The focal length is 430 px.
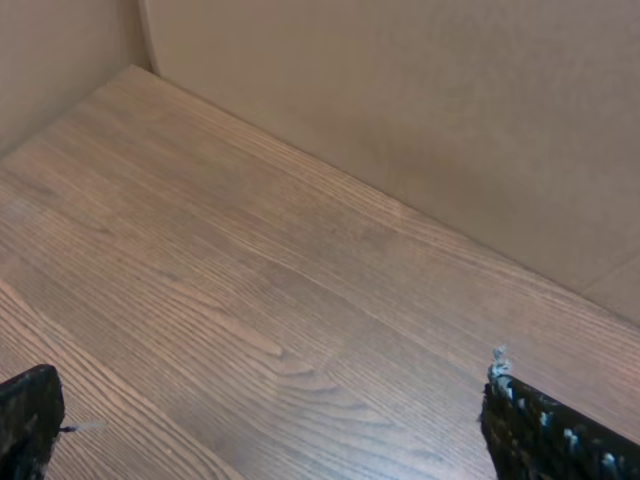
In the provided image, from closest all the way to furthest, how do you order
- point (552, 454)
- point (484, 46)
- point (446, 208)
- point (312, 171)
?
point (552, 454)
point (484, 46)
point (446, 208)
point (312, 171)

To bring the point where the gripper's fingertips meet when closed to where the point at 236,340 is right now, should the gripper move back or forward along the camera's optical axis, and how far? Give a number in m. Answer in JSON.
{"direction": "forward", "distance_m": 0.371}

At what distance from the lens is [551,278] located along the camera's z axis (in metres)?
0.553

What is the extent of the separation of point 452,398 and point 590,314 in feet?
0.680

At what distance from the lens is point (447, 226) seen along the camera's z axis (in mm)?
580

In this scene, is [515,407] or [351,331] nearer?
[515,407]

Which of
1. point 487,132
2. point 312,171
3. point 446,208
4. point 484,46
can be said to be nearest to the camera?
point 484,46

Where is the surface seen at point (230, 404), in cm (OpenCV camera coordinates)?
(-9.1, 16.6, 42.9)

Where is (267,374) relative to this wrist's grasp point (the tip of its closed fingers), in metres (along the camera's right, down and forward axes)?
(-0.046, 0.106, 0.356)

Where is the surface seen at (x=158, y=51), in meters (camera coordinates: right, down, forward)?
(-0.248, -0.289, 0.639)

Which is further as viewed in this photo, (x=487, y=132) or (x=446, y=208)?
(x=446, y=208)

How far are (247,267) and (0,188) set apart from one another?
350 millimetres

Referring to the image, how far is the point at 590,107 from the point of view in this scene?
1.290 ft

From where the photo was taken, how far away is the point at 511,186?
0.490 metres

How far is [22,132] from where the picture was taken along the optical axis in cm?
58.0

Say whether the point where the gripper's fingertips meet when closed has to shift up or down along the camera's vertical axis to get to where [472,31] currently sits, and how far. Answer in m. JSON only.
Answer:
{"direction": "up", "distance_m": 0.219}

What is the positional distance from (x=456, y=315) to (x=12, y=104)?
0.639m

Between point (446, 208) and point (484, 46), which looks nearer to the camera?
point (484, 46)

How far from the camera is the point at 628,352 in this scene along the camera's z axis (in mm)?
514

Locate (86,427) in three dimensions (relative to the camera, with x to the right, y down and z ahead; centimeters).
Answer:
(-22.9, 18.3, 40.1)

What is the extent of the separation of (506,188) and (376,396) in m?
0.266

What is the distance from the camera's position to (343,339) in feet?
1.580

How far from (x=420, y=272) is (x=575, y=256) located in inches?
6.61

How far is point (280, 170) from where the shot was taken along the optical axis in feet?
1.970

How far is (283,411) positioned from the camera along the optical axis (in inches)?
17.05

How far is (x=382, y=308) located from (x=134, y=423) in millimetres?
290

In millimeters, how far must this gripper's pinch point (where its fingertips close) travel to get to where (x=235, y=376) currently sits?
376
